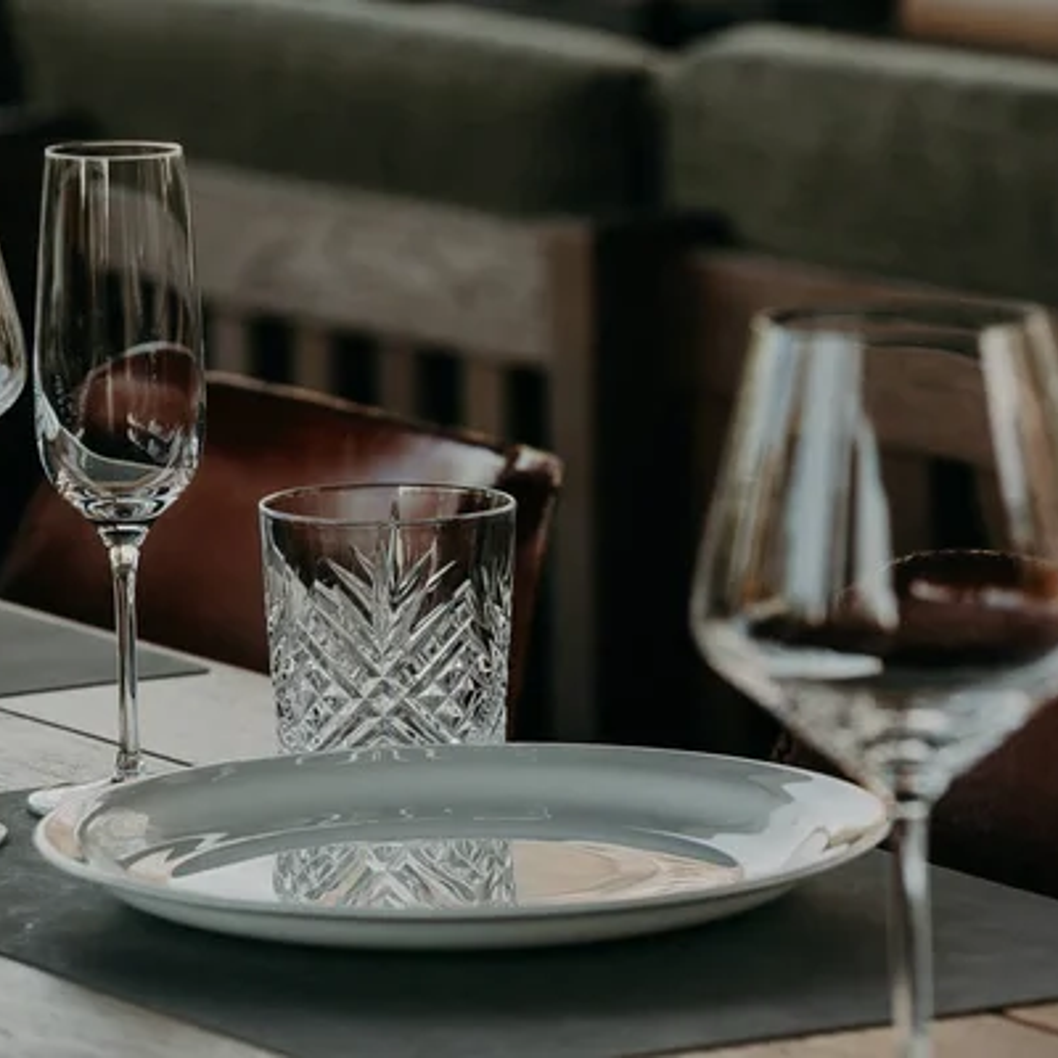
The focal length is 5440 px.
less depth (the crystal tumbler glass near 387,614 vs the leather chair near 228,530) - The crystal tumbler glass.
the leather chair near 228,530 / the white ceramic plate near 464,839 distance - 2.1 feet.
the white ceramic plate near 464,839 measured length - 0.9 feet.
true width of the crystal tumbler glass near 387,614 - 0.3 feet.
